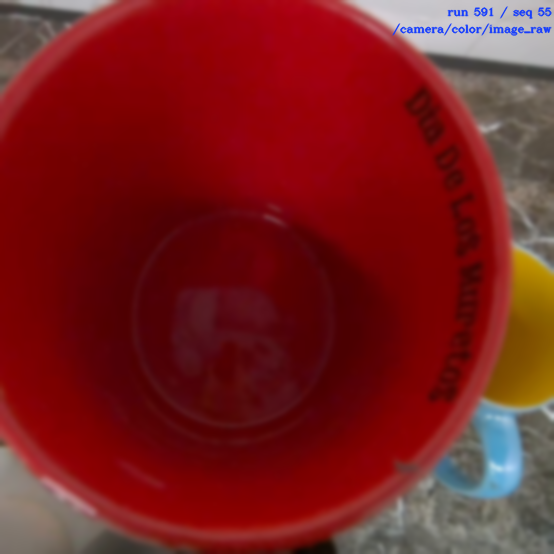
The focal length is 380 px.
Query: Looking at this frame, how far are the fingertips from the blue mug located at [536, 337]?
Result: About 0.205 meters.
